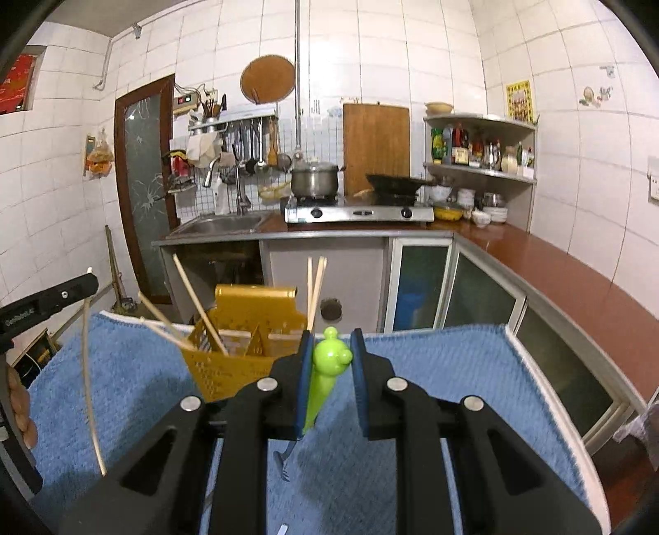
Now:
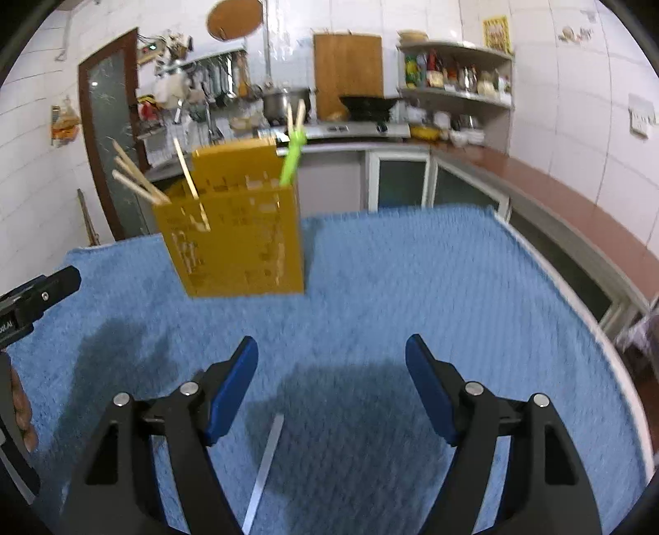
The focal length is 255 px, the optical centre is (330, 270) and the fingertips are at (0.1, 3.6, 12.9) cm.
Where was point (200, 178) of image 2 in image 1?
[224, 316]
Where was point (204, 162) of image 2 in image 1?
[227, 301]
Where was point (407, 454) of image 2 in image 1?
out of view
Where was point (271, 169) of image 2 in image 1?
[291, 321]
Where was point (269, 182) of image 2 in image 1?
[288, 331]
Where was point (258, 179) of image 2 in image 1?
[278, 327]
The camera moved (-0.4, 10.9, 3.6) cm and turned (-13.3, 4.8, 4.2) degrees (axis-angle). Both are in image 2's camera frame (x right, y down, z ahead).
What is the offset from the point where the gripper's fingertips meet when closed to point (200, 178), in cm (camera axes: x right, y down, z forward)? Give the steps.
In image 1: (224, 316)
Lens distortion: too large to triangulate
Estimated depth ≈ 26.7 cm
Right of the camera ≈ -15.8 cm
Down from the camera ≈ -11.2 cm
Offset = (right, down, depth) − fingertips = (-15.8, -11.2, 26.7) − (0.1, 3.6, 12.9) = (-15.9, -14.8, 13.8) cm
Between the fingers? no
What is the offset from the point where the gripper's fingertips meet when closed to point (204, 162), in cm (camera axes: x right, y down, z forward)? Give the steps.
In image 1: (227, 301)
Lens distortion: too large to triangulate
Estimated depth ≈ 25.6 cm
Right of the camera ≈ -14.9 cm
Down from the camera ≈ -12.8 cm
Offset = (right, down, depth) − fingertips = (-14.9, -12.8, 25.6) − (0.1, 3.6, 12.9) = (-15.0, -16.4, 12.7) cm
Between the fingers? no
